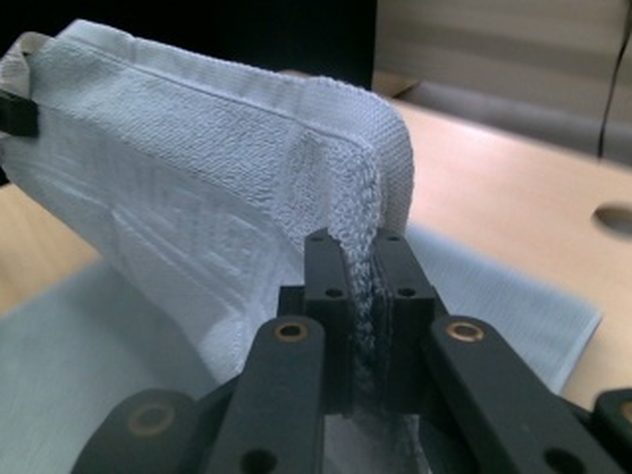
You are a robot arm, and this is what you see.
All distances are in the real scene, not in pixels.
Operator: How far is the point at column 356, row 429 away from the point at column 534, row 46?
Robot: 60.3 in
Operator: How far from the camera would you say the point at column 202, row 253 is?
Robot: 7.1 in
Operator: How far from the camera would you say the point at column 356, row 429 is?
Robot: 3.5 in
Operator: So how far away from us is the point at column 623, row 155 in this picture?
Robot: 53.7 in
